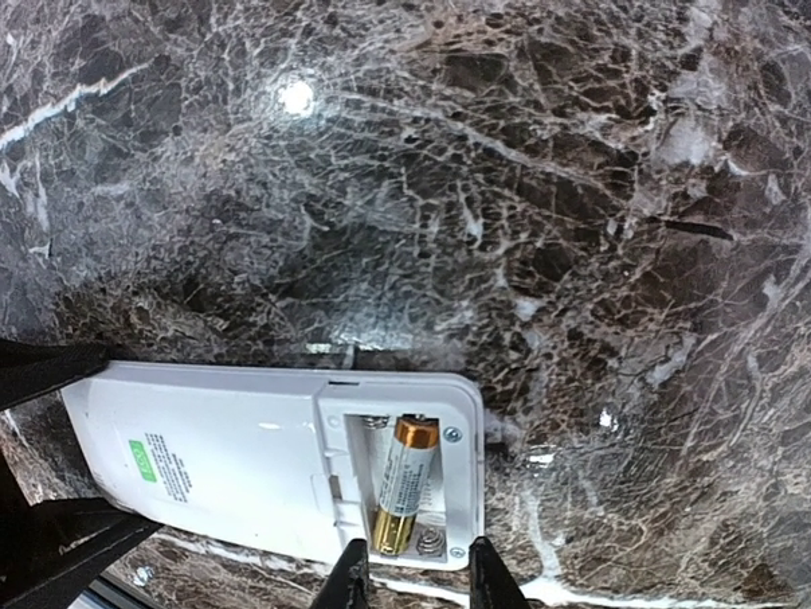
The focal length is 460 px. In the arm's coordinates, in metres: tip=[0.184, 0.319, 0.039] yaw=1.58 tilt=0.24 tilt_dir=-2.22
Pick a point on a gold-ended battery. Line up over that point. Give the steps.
Gold-ended battery: pixel (410, 456)
Where the gripper would land: (432, 506)
Offset right in the image: about -0.004 m
Offset up in the image: about 0.019 m
Image right, in the arm's axes = (cos(yaw), sin(yaw)) = (cos(1.58), sin(1.58)) = (-0.009, 1.000)
Image up, in the arm's axes = (-sin(yaw), cos(yaw)) = (-1.000, -0.009)
Move = offset right * image right + offset up * image up = -0.004 * (-0.009, 1.000) + 0.019 * (-1.000, -0.009) = (-0.019, -0.004) m
Goal = tip + move = (0.184, 0.319) + (-0.019, -0.004) = (0.165, 0.315) m
Distance to move = sqrt((-0.019)^2 + (-0.004)^2) = 0.019 m
Lined up before moving (within 0.02 m)? 0.019 < 0.02, so yes
